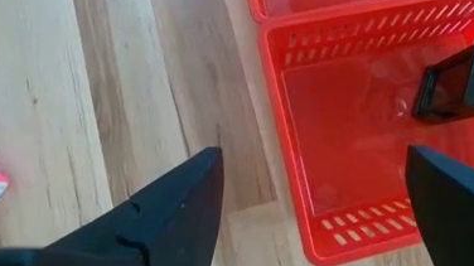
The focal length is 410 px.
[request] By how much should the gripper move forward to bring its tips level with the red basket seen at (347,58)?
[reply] 14.8 centimeters more.
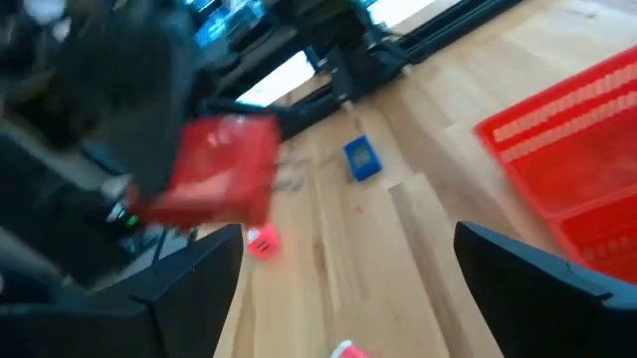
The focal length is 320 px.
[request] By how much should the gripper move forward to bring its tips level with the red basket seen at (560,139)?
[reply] 18.4 centimeters more.
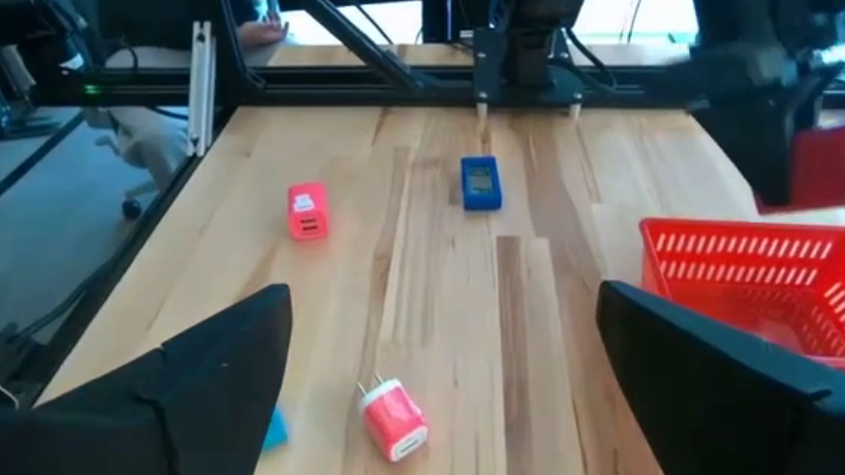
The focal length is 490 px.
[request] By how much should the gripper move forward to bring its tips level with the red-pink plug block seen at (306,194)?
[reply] 32.0 centimeters more.
